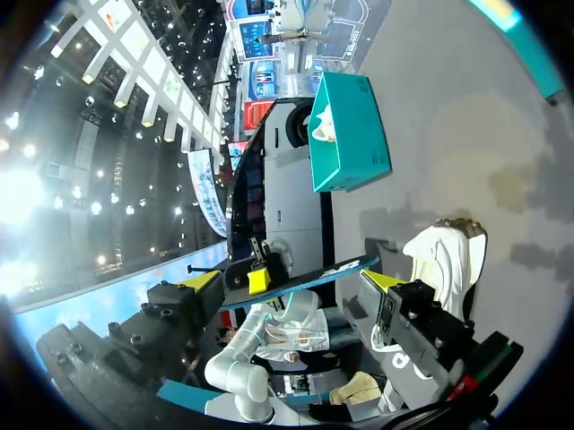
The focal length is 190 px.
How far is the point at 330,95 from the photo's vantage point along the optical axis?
0.422 m

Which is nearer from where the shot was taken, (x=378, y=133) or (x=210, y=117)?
(x=378, y=133)

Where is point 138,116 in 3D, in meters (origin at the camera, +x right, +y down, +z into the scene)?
(-4.546, -2.675, 3.827)

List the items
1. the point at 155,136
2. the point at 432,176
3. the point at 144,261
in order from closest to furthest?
the point at 432,176
the point at 144,261
the point at 155,136

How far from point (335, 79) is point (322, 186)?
350 millimetres

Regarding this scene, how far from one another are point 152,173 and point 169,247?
2.470 meters

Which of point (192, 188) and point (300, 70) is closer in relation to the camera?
point (300, 70)

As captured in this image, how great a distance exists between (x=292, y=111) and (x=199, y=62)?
6.678 metres

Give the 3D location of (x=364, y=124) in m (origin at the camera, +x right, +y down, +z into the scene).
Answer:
(0.185, -0.205, 0.422)

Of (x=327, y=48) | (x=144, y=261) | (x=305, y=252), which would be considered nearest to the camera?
(x=305, y=252)

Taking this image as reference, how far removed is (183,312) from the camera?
6.1 centimetres

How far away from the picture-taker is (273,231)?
8.813 feet

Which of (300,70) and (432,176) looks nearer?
(432,176)

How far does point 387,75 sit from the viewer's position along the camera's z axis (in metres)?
0.339

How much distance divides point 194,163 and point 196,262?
3.527 metres

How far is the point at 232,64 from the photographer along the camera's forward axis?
6155 mm

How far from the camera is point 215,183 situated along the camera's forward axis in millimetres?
6281

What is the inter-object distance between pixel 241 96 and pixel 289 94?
2.026 meters

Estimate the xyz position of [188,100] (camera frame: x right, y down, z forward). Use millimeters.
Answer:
(-3897, -4036, 5678)

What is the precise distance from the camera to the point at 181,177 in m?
5.878

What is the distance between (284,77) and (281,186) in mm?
5084

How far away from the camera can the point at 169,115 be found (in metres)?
5.053

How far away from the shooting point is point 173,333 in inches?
1.96
